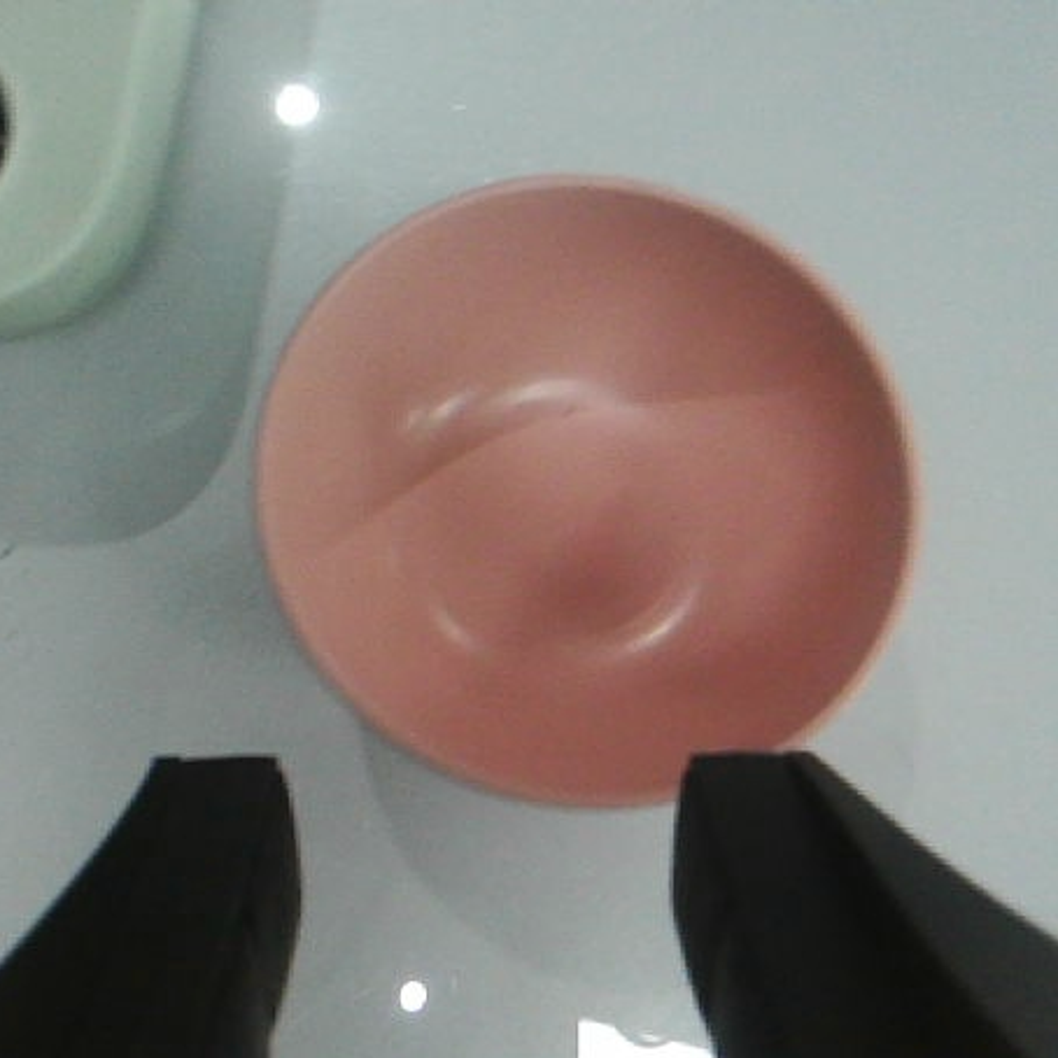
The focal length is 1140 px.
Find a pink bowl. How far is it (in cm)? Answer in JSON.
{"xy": [588, 495], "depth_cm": 28.2}
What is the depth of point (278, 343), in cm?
30.7
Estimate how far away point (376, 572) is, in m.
0.276
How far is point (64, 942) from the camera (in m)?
0.084
